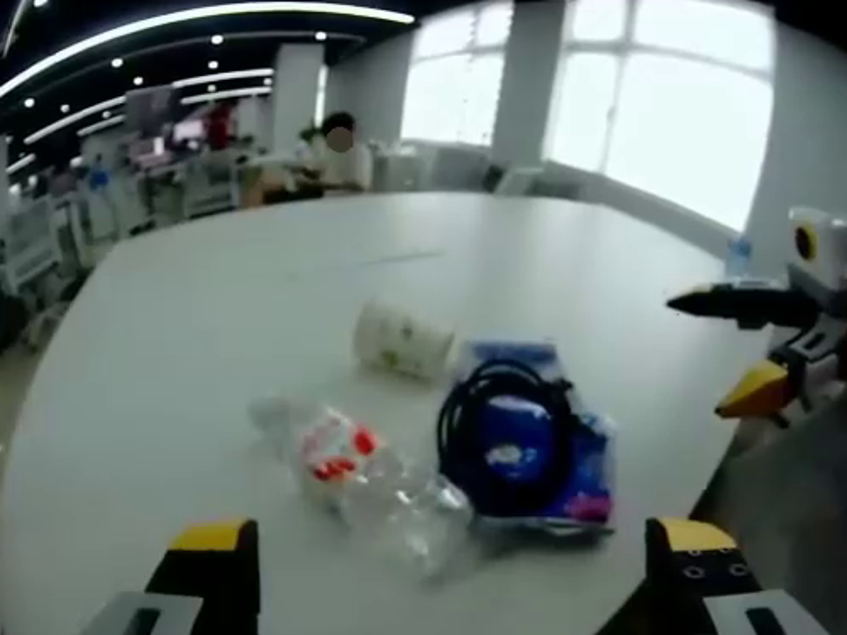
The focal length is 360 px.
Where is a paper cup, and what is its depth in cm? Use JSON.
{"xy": [392, 339], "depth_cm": 32.0}
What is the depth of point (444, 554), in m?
0.209
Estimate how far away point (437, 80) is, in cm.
310.3
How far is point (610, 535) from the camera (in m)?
0.228
